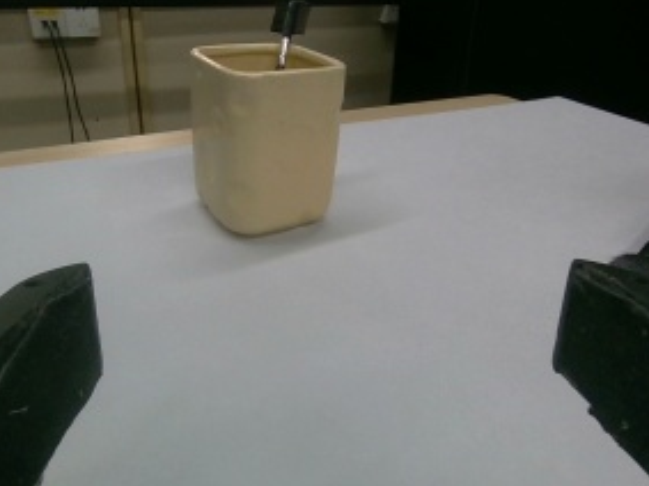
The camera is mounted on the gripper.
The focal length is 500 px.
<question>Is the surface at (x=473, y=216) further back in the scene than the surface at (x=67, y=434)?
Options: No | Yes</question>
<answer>Yes</answer>
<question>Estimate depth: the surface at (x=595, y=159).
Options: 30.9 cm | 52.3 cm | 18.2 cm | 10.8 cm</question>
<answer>52.3 cm</answer>
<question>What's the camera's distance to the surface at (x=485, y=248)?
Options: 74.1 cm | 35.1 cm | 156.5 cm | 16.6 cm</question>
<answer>35.1 cm</answer>
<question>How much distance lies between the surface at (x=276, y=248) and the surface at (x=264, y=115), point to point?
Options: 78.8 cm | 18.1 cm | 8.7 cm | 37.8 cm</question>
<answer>8.7 cm</answer>
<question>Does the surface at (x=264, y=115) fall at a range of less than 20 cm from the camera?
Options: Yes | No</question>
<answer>No</answer>
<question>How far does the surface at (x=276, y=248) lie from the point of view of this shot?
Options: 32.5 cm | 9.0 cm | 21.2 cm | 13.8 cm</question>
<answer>32.5 cm</answer>
